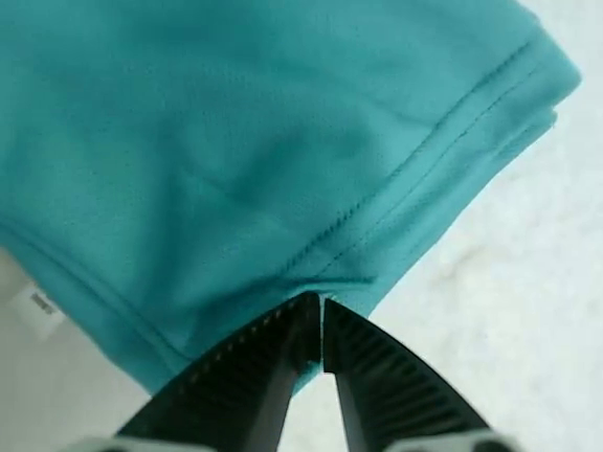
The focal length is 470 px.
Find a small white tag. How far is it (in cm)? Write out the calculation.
Position in the image: (38, 313)
Opposite edges: (19, 293), (54, 329)
Span in pixels = sqrt((54 - 19)**2 + (329 - 293)**2) = 50 px
Physical span ~ 1.5 cm
Distance from the camera = focal length * physical span / span in pixels = 470 * 1.5 / 50 = 14.1 cm
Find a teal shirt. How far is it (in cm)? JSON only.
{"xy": [220, 154], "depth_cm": 13.9}
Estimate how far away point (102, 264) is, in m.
0.138
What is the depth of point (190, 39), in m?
0.134
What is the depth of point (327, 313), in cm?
12.4
